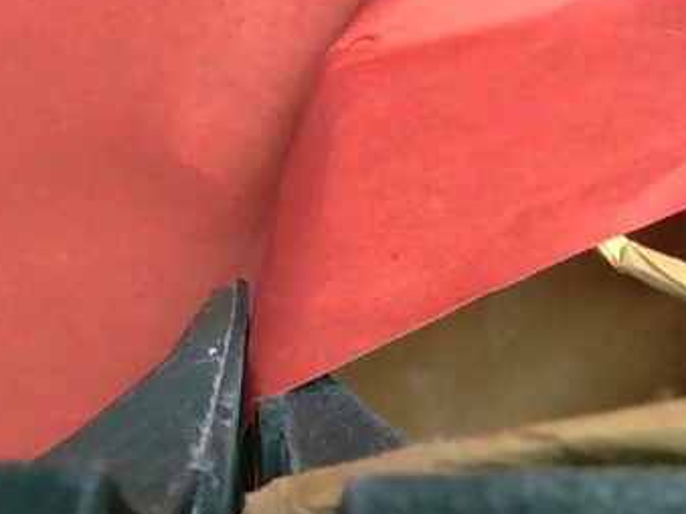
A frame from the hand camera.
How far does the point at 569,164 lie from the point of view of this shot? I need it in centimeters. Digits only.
12.6
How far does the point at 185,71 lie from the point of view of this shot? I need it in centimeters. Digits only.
14.9
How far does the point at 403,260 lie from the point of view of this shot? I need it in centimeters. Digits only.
11.6
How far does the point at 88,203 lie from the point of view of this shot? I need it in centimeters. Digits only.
14.8
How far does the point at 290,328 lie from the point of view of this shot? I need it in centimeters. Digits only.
11.2
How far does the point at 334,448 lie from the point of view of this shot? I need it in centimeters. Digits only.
8.6
